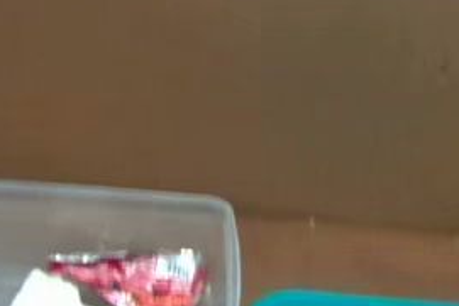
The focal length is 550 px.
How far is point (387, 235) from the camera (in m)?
0.658
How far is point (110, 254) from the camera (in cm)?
47.9
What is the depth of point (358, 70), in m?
0.577
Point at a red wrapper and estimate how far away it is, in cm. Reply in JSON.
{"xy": [149, 283], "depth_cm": 48.0}
